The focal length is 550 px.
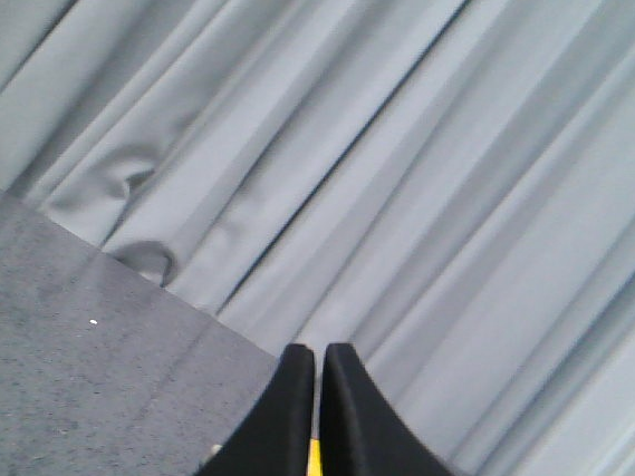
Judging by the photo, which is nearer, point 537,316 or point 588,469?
point 537,316

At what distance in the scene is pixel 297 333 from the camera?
0.84m

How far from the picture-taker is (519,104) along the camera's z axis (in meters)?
0.79

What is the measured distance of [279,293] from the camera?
784 mm

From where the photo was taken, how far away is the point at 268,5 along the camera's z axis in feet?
2.30

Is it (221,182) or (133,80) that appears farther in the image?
(221,182)

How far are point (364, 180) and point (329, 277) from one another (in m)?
0.15

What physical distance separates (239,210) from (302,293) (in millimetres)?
152

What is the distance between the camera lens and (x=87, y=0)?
636mm

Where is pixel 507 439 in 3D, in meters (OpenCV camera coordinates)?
(0.336, 0.357, 0.988)

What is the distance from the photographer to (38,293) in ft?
1.68

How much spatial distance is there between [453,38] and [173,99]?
1.261ft

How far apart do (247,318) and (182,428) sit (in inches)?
12.79

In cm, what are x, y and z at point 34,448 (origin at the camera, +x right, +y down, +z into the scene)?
(-16.8, 12.5, 33.4)

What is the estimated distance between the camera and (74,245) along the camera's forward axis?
674 millimetres

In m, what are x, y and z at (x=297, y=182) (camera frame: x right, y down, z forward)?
(-0.028, -0.077, 0.752)

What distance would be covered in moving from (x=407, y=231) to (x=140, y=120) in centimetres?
40.1

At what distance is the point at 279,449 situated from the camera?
75 millimetres

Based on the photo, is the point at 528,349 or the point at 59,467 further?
the point at 528,349

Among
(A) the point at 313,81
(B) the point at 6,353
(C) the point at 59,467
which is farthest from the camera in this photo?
(A) the point at 313,81

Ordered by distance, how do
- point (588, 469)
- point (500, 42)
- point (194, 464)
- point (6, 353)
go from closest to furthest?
point (6, 353) < point (194, 464) < point (500, 42) < point (588, 469)

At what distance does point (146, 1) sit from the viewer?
2.189 feet

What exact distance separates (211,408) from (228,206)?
0.32m
